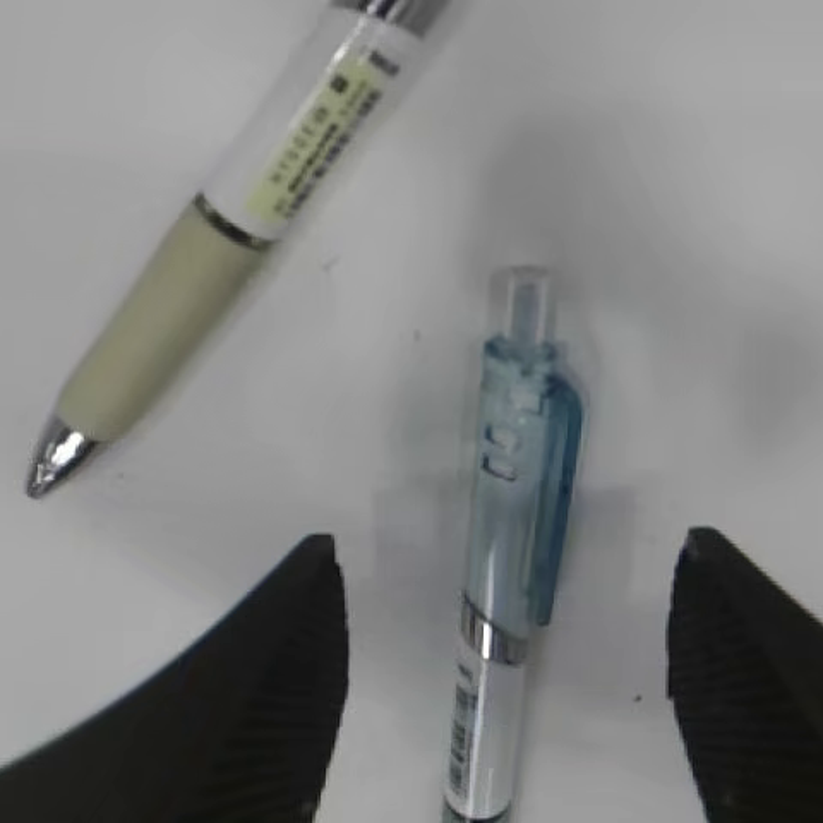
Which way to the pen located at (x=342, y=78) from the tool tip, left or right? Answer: The side of the gripper that the pen located at (x=342, y=78) is on is the left.
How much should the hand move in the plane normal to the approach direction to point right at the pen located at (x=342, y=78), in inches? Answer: To center the pen located at (x=342, y=78) on the tool axis, the gripper moves 0.8 inches left and 2.5 inches up.
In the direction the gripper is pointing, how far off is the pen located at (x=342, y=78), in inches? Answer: The remaining forward travel before the fingers are even with the pen located at (x=342, y=78) is 0.6 inches.
